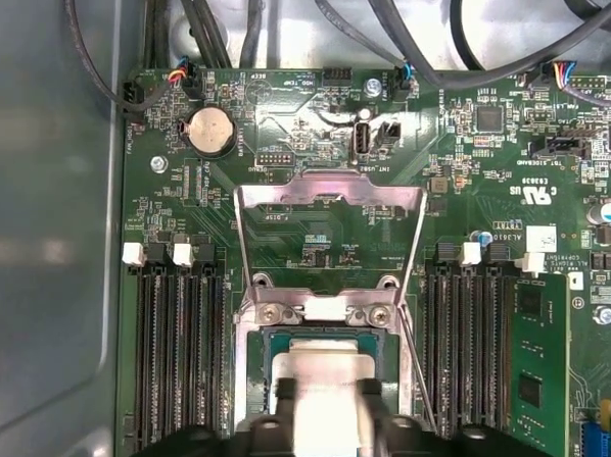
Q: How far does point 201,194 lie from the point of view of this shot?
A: approx. 18.0 cm
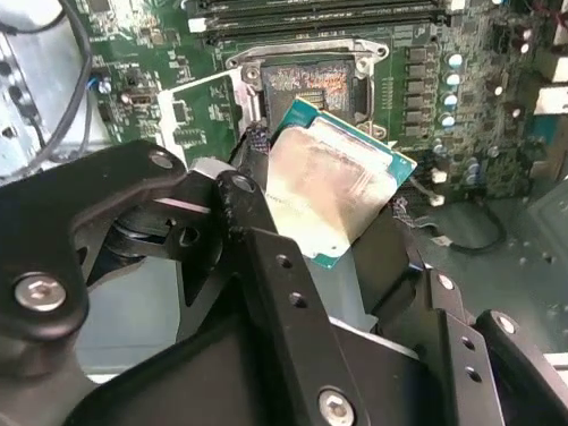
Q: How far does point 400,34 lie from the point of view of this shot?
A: approx. 27.4 cm
